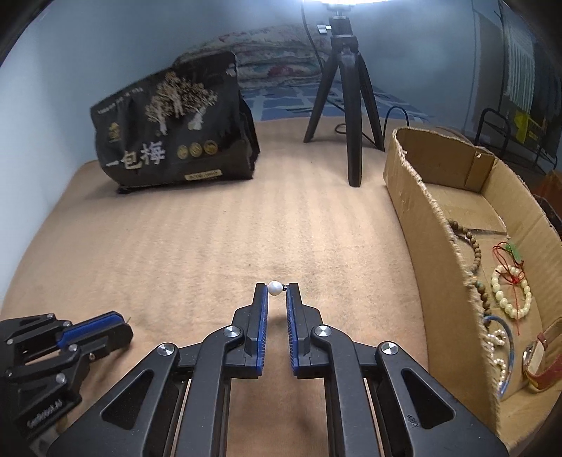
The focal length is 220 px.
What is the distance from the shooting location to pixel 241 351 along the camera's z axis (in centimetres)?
7.1

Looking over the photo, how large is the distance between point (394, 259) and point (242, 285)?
0.383ft

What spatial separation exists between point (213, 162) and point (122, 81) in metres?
0.679

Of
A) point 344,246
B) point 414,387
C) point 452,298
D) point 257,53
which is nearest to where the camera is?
point 414,387

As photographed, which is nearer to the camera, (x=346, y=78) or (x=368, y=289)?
(x=368, y=289)

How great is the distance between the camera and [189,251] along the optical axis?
0.175 metres

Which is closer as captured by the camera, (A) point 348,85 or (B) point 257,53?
(A) point 348,85

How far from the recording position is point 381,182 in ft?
0.730

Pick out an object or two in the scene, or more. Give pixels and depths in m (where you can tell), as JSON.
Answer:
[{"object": "brown-strap watch", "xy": [539, 358]}, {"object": "cardboard box", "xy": [438, 225], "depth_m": 0.090}, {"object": "black snack bag", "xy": [175, 140], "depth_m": 0.216}, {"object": "black tripod", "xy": [351, 105], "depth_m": 0.195}, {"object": "pearl strand", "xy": [498, 334]}, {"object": "wooden bead bracelet", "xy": [474, 246]}]

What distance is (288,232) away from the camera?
0.589 feet

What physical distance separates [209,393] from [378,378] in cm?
5.6

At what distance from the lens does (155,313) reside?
0.443 feet

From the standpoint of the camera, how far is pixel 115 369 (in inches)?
3.97

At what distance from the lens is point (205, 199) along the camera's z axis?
0.224 meters

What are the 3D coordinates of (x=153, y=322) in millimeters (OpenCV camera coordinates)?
(-90, 65, 130)

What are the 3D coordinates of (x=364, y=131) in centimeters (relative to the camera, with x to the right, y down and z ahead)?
(15.5, -18.1, 33.1)

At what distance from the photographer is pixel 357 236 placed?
17.0 centimetres

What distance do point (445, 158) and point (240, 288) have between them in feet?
0.828
